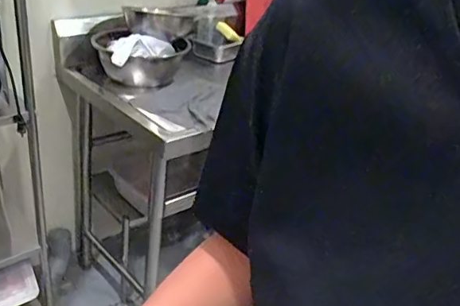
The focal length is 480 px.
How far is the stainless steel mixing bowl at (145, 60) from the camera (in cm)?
144.0
